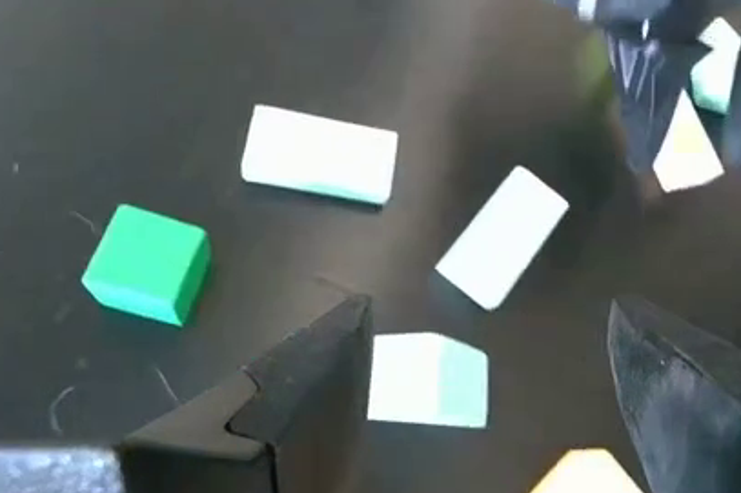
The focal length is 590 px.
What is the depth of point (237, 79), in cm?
26.2
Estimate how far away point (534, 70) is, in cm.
31.0
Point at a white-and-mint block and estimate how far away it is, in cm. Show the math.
Position in the image: (426, 382)
Opposite edges: (427, 425), (433, 334)
Span in pixels = √((433 − 427)² + (425 − 334)²) = 91 px
Physical span ≈ 3.3 cm
Depth = focal length × physical span ÷ span in pixels = 590 × 3.3 ÷ 91 = 21.4 cm
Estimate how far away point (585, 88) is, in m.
0.315
